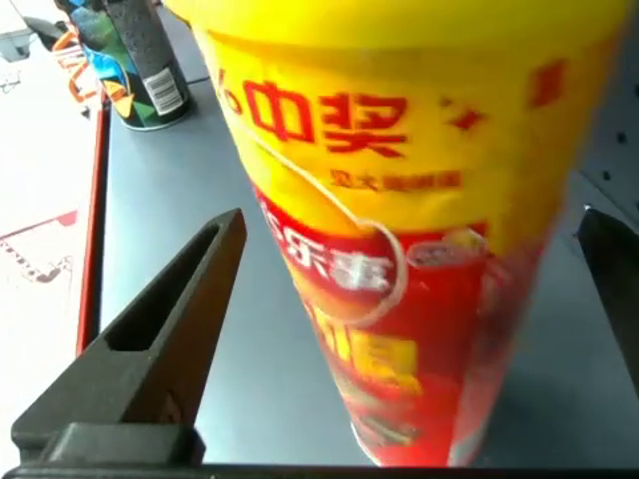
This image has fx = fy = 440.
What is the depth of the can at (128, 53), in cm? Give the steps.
Actual size ≈ 6.2 cm
Opposite edges: (96, 71), (165, 33)
Apparent size = √((165 − 96)² + (71 − 33)²) = 79 px
Distance from the camera = focal length × actual size / apparent size = 440 × 6.2 / 79 = 34.5 cm
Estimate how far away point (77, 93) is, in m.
2.000
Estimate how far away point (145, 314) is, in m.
0.084
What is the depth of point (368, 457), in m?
0.203
